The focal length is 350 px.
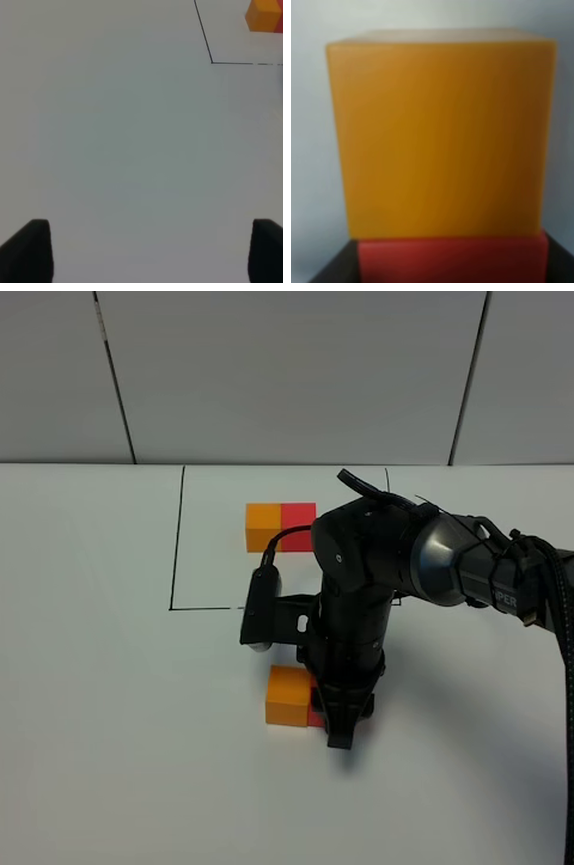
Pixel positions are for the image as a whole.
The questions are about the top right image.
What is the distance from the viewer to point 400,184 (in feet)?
0.276

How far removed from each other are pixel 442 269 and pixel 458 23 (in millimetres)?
75

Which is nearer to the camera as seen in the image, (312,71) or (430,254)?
(430,254)

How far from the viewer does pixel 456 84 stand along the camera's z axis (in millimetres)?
76

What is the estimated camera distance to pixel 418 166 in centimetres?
8.2

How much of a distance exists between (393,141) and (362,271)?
0.116ft

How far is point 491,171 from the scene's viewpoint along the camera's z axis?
8.3cm

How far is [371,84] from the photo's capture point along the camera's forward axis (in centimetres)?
7.6

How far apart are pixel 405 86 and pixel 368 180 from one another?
0.080 feet

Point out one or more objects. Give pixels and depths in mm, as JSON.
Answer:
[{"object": "orange cube", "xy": [440, 136], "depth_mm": 80}, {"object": "red cube", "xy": [452, 258], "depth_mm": 89}]

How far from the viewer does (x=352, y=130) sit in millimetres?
80

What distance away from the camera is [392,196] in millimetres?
85

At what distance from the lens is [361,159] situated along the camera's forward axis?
0.270ft

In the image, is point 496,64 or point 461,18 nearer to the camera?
point 496,64

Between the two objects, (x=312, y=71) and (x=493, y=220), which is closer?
(x=493, y=220)

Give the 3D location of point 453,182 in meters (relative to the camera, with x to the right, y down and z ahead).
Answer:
(0.005, 0.010, 0.084)

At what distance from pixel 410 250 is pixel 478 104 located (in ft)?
0.131

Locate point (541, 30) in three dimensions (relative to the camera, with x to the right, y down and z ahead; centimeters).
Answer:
(3.5, -3.5, 11.5)
